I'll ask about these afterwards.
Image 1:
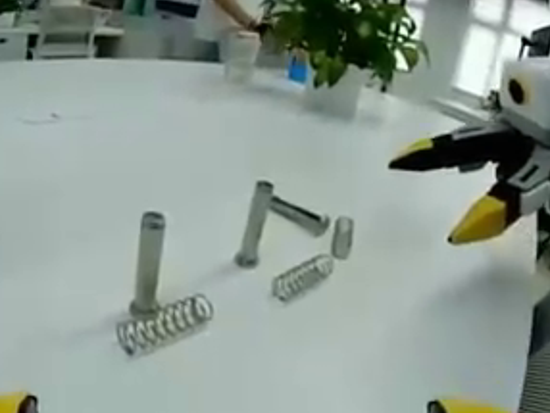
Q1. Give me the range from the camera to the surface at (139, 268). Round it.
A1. Approximately 19 centimetres.

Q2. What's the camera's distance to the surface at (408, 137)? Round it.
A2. Approximately 93 centimetres.

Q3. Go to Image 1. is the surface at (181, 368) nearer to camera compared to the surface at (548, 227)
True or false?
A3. True.

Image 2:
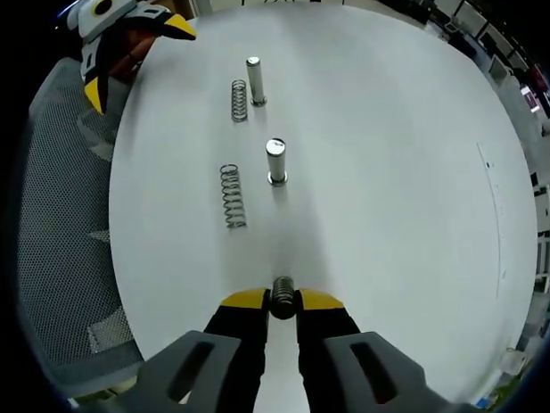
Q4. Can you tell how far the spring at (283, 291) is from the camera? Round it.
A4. Approximately 12 centimetres.

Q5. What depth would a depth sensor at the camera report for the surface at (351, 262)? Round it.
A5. Approximately 14 centimetres.

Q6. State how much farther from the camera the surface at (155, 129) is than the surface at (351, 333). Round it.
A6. Approximately 12 centimetres.

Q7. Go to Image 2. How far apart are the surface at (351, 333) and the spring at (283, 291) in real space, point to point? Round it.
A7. Approximately 6 centimetres.

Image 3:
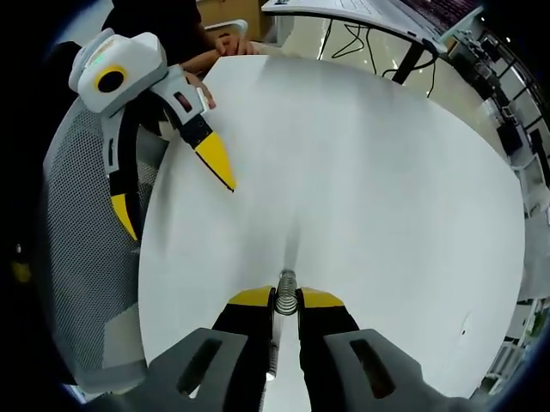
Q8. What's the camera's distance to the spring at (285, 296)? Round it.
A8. Approximately 11 centimetres.

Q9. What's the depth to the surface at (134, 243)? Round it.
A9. Approximately 21 centimetres.

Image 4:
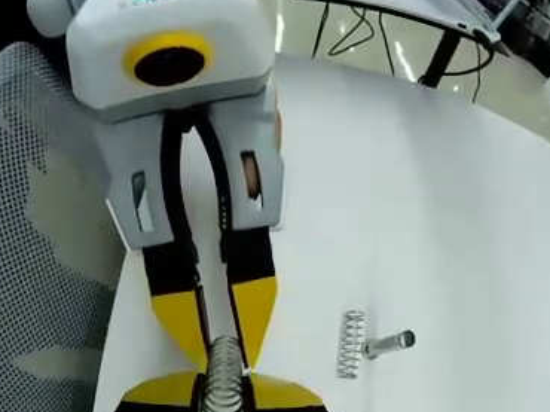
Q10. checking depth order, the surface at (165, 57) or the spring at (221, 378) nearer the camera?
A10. The surface at (165, 57).

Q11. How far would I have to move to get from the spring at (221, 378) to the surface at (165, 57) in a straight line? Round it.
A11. Approximately 12 centimetres.

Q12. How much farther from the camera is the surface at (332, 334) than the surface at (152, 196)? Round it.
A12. Approximately 10 centimetres.

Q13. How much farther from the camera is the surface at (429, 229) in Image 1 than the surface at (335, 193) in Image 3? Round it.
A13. 21 centimetres.

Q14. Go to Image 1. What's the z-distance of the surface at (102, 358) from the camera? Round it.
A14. Approximately 17 centimetres.

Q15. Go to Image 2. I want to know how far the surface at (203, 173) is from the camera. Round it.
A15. Approximately 16 centimetres.

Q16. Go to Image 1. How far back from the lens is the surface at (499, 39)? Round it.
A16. Approximately 423 centimetres.

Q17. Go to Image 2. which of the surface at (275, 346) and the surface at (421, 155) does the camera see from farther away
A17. The surface at (421, 155).

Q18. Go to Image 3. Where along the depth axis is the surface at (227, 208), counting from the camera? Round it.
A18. Approximately 20 centimetres.

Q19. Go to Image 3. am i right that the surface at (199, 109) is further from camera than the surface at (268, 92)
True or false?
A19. False.

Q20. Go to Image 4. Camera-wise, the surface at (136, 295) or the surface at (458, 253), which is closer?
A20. The surface at (136, 295).

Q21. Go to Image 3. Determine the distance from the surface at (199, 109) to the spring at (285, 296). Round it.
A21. Approximately 15 centimetres.

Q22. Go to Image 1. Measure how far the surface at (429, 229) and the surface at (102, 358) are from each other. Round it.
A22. Approximately 35 centimetres.

